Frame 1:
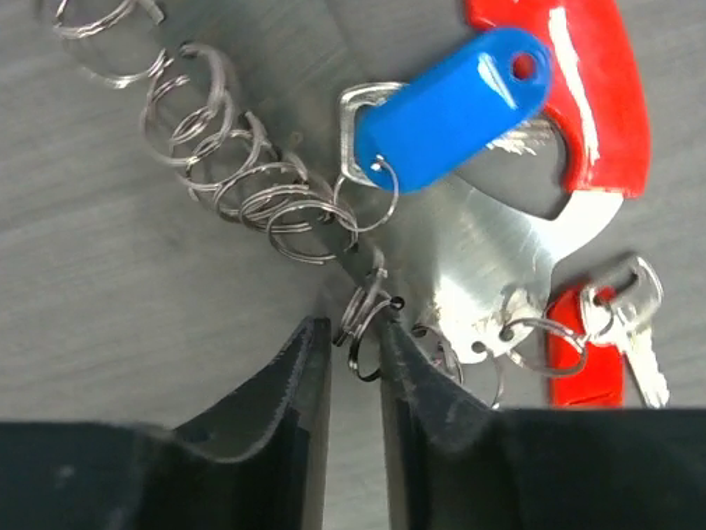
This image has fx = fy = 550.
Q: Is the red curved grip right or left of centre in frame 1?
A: Right
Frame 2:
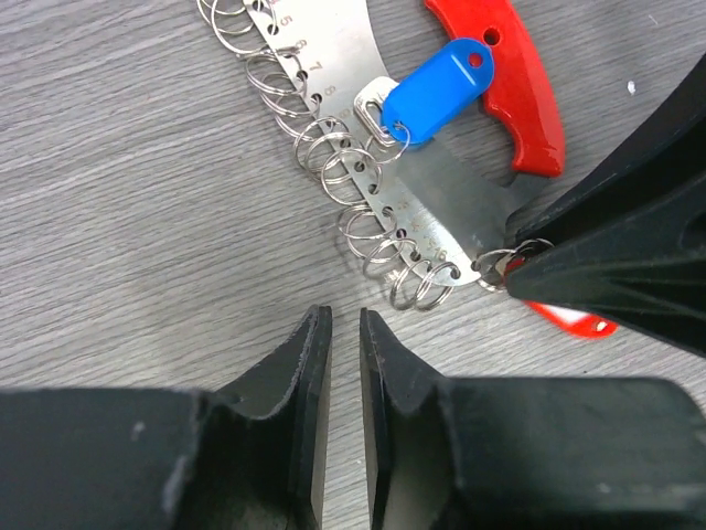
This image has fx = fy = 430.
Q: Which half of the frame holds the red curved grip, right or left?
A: Right
